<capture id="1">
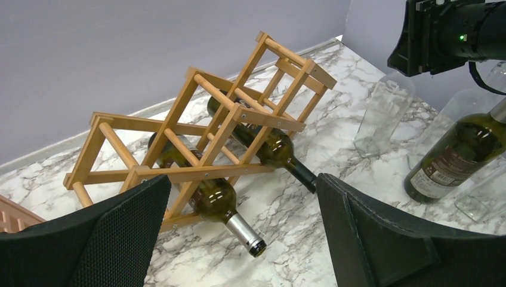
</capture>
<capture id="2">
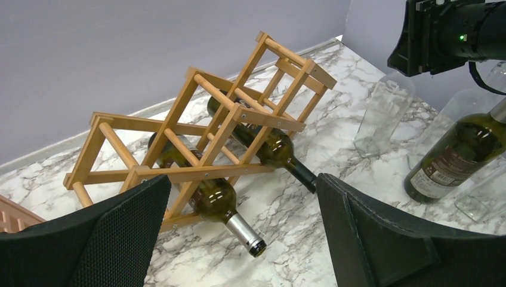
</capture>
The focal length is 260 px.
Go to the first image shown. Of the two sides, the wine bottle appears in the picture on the right.
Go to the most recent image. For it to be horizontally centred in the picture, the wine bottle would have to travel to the left.
